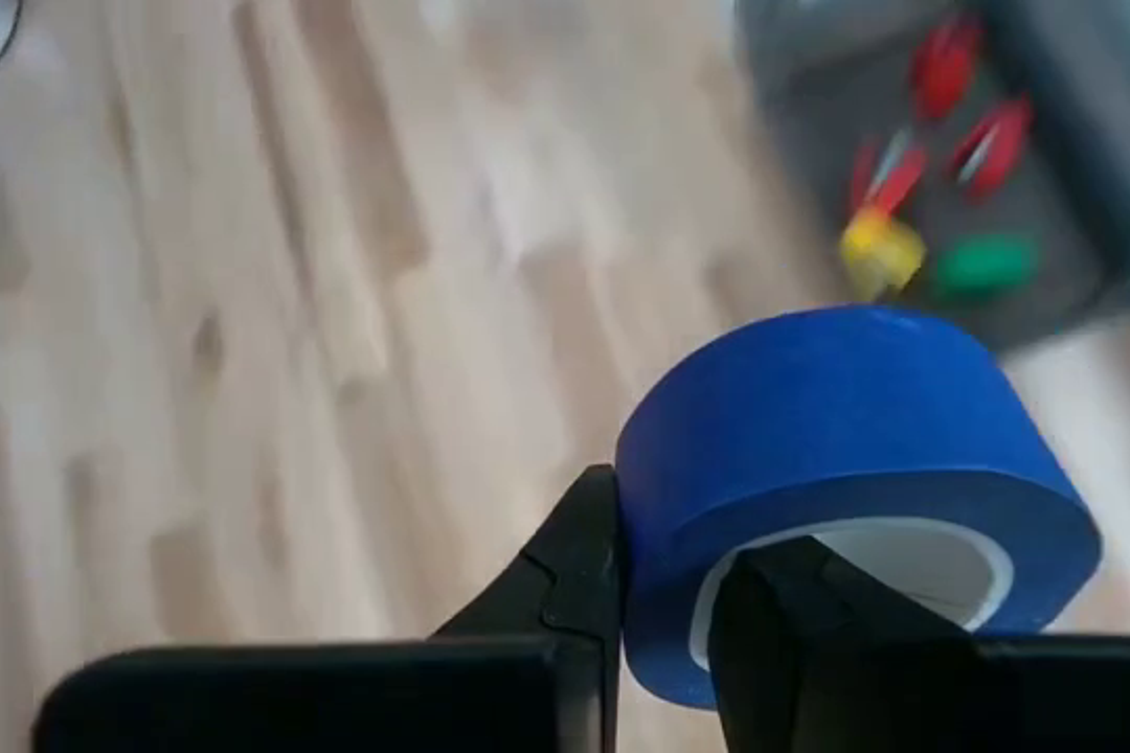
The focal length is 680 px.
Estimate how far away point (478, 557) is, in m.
0.355
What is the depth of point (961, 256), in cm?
31.2
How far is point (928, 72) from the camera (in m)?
0.330
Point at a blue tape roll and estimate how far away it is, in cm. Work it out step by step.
Pixel: (840, 429)
Opposite edges: (629, 538), (1043, 442)
Size in pixels = √((1043 − 629)² + (538 − 442)²) = 425 px
Physical size ≈ 5.1 cm
Distance from the camera = focal length × physical size / size in pixels = 680 × 5.1 / 425 = 8.2 cm
